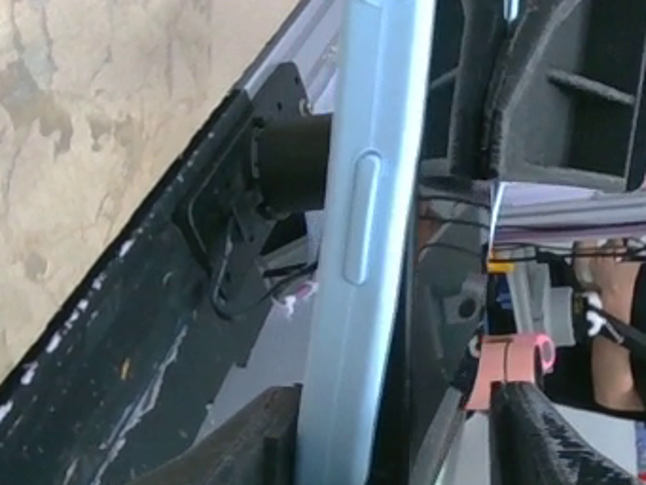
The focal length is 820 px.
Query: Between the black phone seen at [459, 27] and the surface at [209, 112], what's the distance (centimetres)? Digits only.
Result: 37.3
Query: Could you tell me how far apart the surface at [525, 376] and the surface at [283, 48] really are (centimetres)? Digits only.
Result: 37.4
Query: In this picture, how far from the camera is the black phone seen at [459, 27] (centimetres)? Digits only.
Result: 16.5
